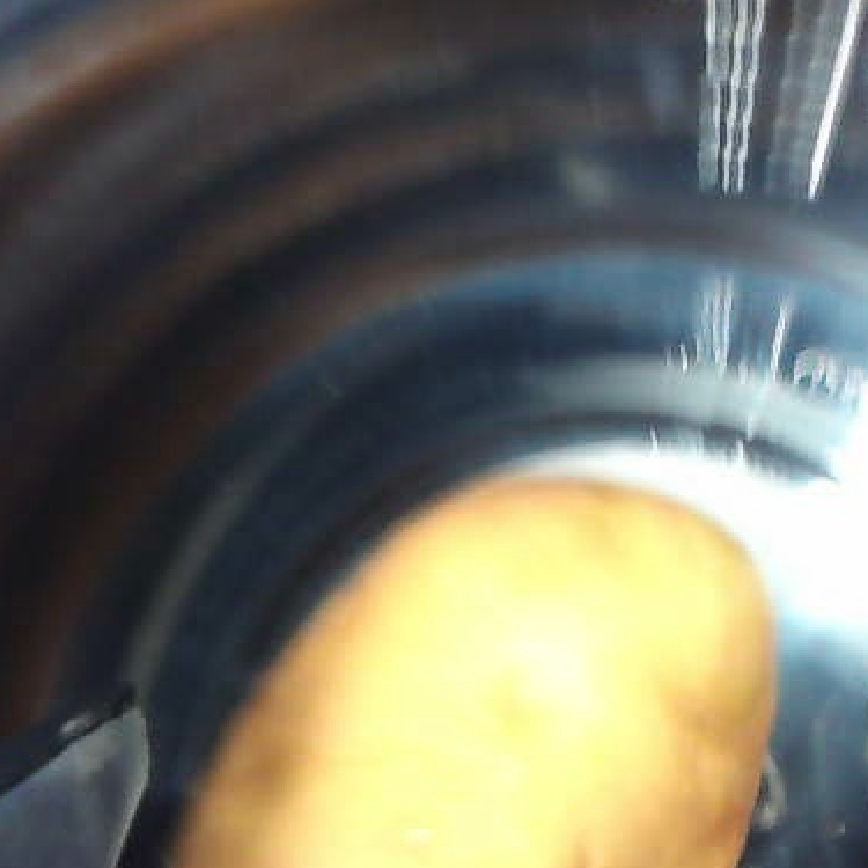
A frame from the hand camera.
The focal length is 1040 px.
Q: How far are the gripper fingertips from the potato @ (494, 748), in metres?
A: Close to 0.032 m.
